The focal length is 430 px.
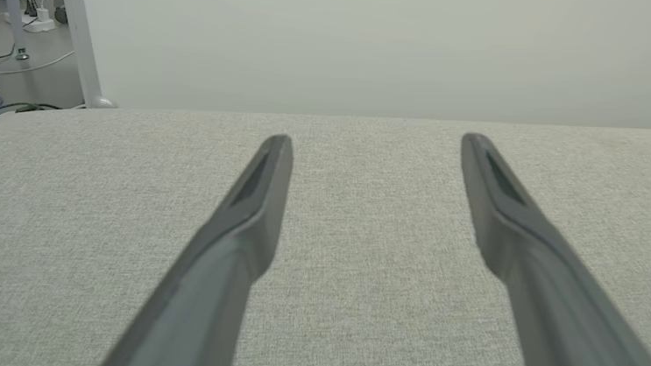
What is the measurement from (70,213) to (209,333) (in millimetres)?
302

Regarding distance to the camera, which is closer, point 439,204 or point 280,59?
point 439,204

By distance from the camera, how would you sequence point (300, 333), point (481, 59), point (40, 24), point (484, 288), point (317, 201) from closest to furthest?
point (300, 333), point (484, 288), point (317, 201), point (481, 59), point (40, 24)

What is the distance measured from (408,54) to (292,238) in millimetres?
475

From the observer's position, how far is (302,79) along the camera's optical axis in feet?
2.313

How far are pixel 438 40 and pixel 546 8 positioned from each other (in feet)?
0.588

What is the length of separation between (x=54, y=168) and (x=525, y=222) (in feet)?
1.275

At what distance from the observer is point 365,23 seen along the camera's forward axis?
64.4 centimetres

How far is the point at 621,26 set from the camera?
64.3 cm

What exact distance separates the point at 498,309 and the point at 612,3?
0.621 meters

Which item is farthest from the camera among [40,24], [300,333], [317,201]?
[40,24]

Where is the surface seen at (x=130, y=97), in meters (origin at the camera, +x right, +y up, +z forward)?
(-0.330, 0.146, 0.730)

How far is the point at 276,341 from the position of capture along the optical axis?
24.8 centimetres

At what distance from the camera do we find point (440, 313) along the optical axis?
263 mm

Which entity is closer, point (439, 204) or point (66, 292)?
point (66, 292)

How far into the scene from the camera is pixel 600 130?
519mm

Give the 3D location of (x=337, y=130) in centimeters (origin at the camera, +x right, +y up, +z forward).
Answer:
(1.3, 5.6, 44.6)

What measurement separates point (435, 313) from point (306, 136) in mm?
222

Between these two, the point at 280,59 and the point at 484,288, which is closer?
the point at 484,288

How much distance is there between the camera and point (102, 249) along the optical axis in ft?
0.966

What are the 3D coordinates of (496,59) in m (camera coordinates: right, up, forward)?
(0.288, 0.208, 0.680)

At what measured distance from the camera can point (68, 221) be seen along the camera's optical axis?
1.029 ft

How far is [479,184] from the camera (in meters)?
0.091
